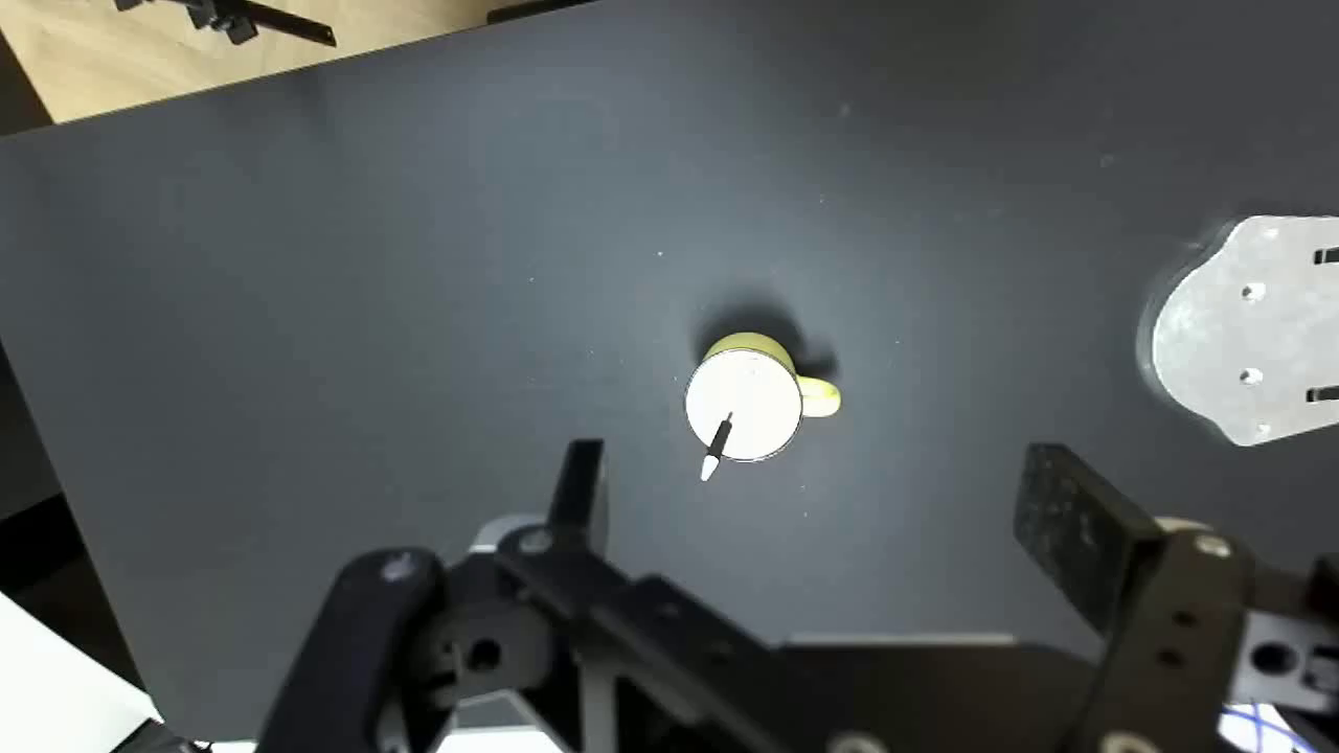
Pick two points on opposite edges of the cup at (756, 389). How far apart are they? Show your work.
True span ≈ 9.9 cm
Endpoints: (695, 433), (793, 364)
Apparent span = √((793 - 695)² + (433 - 364)²) = 120 px
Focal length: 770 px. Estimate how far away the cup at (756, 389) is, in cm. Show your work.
Depth = focal length × true span / apparent span = 770 × 9.9 / 120 = 63.5 cm
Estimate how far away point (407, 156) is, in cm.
68.2
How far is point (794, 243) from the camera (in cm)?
66.0
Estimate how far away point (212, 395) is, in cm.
77.5
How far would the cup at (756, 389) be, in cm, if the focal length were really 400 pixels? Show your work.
Depth = focal length × true span / apparent span = 400 × 9.9 / 120 = 33.0 cm
